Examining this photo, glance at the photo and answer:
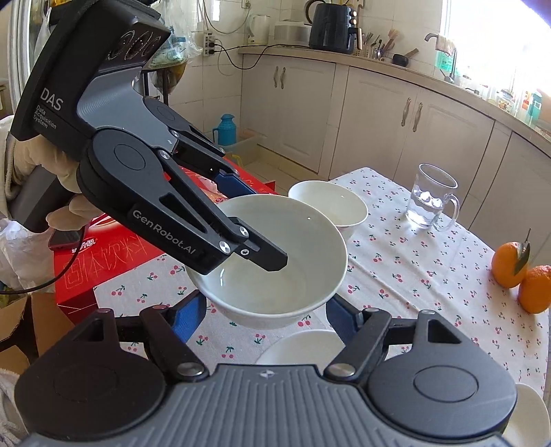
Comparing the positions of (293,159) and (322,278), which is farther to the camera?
(293,159)

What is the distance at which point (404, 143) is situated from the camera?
3.323 ft

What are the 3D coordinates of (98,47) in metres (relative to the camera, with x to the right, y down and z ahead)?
(-0.067, -0.075, 0.063)

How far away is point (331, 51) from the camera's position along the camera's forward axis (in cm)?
106.6

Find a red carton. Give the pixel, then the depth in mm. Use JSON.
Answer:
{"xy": [114, 261], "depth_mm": 327}

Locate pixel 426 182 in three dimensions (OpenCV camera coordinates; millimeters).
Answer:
(262, -88, 356)

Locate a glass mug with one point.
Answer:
(430, 197)

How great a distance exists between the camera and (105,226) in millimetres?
386

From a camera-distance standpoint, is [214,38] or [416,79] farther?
[214,38]

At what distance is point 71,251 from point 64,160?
0.33 meters

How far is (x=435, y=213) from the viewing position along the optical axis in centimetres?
37.6

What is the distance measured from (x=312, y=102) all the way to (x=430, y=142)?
2.288 ft

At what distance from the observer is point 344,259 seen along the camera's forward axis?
145mm

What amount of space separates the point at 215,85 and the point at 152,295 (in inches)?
65.61

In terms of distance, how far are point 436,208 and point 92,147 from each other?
0.46 m

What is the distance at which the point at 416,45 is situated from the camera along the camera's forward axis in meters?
1.02

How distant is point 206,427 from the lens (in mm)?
36

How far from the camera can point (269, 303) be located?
0.16m

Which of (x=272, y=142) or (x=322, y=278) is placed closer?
(x=322, y=278)
